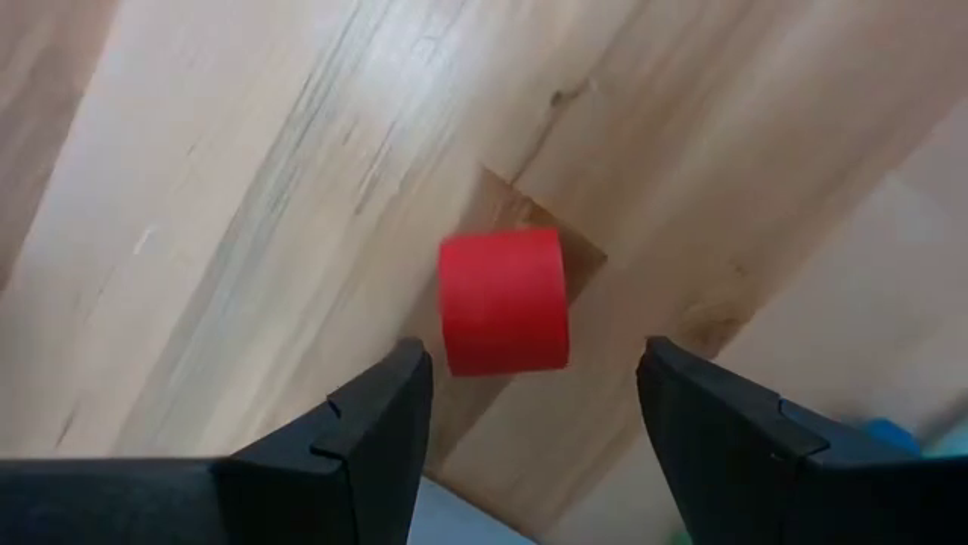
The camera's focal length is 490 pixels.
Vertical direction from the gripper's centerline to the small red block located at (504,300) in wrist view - up
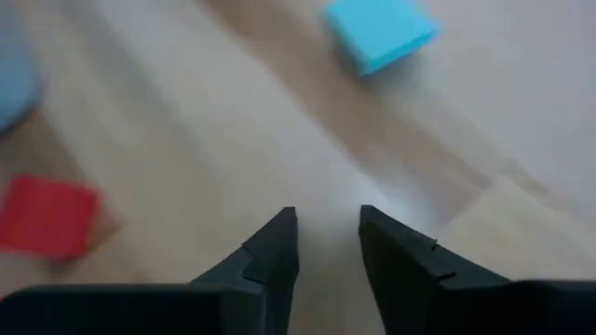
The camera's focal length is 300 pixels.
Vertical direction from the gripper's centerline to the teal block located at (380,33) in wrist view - up
